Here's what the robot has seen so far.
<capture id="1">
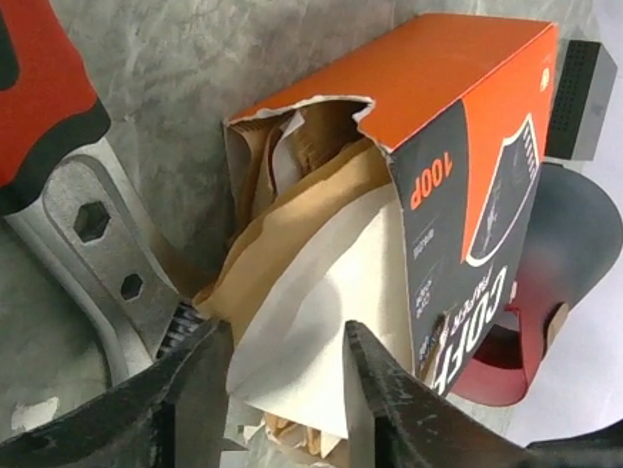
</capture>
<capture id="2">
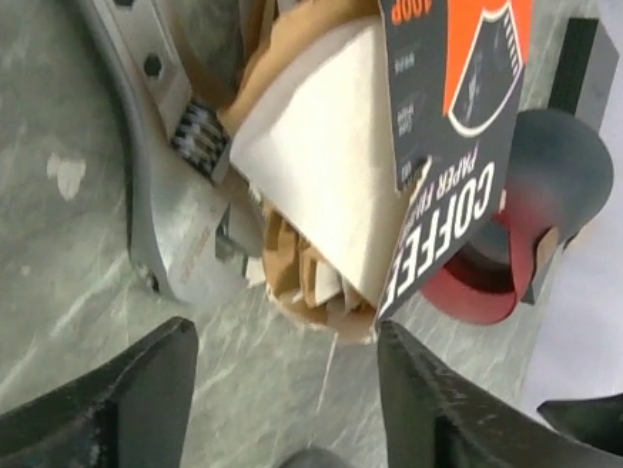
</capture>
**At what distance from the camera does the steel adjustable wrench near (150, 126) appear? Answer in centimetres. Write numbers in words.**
seventeen centimetres

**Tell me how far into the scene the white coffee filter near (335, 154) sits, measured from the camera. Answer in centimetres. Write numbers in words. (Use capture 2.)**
nineteen centimetres

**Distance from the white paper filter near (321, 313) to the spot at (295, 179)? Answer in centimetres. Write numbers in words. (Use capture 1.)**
four centimetres

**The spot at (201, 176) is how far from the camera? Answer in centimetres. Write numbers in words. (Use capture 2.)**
nineteen centimetres

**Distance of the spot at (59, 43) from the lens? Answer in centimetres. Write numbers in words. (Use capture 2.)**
fifteen centimetres

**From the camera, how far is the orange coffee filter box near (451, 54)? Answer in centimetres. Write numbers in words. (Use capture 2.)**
twenty-two centimetres

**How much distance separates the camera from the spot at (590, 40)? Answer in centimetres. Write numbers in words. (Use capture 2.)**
fifty-five centimetres

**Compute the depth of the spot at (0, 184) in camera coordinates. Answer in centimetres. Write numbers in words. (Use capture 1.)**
ten centimetres

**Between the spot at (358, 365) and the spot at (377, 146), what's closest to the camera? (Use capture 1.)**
the spot at (358, 365)

